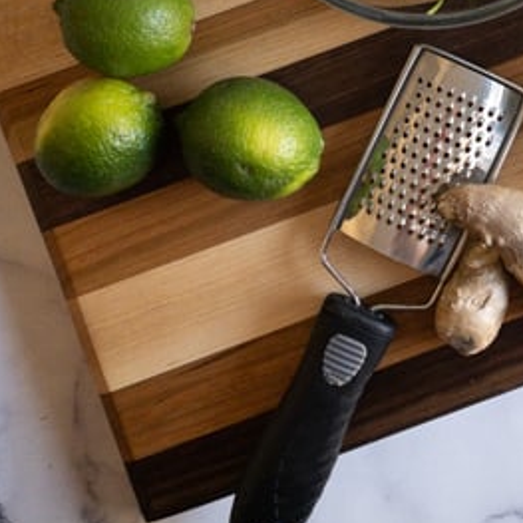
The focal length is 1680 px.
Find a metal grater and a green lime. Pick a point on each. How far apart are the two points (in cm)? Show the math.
Metal grater: pixel (352, 333), depth ~ 69.3 cm
Green lime: pixel (249, 140), depth ~ 66.1 cm
Offset in the image plane ~ 9.0 cm
Depth offset = 69.3 - 66.1 = 3.2 cm
Total distance = sqrt(offset in the image plane**2 + depth offset**2) = sqrt(9.0**2 + 3.2**2) = 9.6 cm
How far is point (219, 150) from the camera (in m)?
0.66
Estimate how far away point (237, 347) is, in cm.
71.9
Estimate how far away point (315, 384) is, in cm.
69.0
